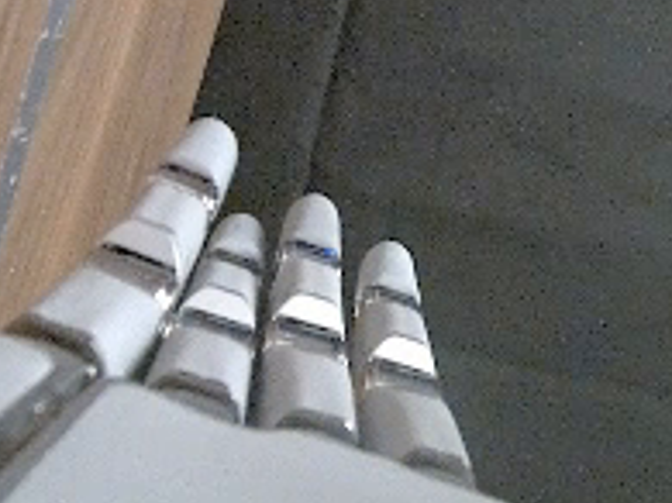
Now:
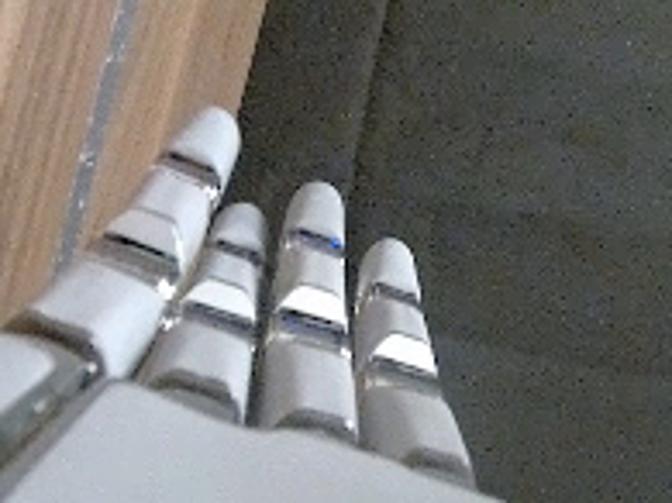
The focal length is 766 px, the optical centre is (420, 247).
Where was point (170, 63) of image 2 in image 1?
[115, 45]
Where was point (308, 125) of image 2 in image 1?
[264, 120]
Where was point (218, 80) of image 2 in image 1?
[173, 68]
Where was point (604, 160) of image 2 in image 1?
[559, 167]
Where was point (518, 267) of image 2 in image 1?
[472, 270]
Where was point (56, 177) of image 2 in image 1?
out of view
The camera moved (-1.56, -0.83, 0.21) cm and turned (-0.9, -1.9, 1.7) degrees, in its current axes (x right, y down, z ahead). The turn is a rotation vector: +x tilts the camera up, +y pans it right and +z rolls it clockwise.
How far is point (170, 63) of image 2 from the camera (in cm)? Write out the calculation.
Match in image 1: (115, 45)
Lens distortion: small, but non-square pixels can throw off triangulation
Depth by eye ~ 36.1 cm
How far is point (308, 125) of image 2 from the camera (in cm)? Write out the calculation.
Match in image 1: (264, 120)
Lens distortion: small, but non-square pixels can throw off triangulation
Depth by eye ~ 56.6 cm
